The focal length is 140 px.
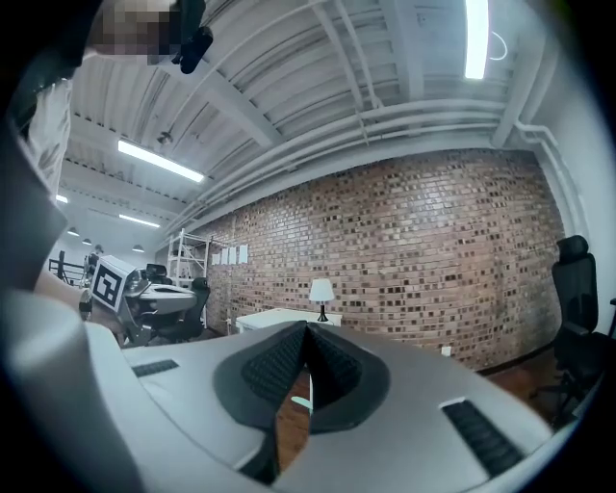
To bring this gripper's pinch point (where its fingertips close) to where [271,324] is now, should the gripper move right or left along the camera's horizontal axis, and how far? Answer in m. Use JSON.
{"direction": "left", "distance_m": 0.274}

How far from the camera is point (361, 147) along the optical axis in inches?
58.49

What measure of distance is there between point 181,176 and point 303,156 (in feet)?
7.63

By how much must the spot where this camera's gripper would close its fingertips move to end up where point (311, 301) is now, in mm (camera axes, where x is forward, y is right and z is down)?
(1363, 59, 545)

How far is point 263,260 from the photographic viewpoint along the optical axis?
6.176 ft

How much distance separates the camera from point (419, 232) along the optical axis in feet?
3.60

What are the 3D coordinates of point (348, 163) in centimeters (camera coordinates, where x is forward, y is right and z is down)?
(153.1, 49.8, -96.4)

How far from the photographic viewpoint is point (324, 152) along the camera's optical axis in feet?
4.75

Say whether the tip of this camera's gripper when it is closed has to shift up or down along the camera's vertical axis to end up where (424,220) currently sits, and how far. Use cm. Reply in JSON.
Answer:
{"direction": "up", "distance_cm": 28.2}

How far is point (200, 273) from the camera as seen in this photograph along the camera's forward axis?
2.68m

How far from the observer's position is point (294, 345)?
0.09m

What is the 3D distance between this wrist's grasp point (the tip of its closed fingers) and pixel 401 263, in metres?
1.34

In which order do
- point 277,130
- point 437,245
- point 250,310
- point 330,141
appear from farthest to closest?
1. point 250,310
2. point 277,130
3. point 330,141
4. point 437,245

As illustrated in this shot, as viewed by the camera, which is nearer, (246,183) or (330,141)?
(330,141)

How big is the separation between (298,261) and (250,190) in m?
1.58

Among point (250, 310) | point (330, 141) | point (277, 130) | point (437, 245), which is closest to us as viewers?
point (437, 245)

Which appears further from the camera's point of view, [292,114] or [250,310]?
[250,310]

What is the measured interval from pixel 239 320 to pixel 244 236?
1.34m

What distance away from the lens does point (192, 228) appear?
11.118ft

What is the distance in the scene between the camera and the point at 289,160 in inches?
60.95

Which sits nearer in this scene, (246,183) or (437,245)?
(437,245)

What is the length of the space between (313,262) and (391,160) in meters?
1.41

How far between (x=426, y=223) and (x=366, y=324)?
3.510 ft

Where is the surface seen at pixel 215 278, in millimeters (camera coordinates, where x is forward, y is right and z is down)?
(2390, -1690, 620)

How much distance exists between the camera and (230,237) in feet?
7.69

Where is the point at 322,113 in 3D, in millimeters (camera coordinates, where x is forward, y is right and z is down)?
(1301, 187, -1502)

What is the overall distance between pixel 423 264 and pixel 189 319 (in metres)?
2.62
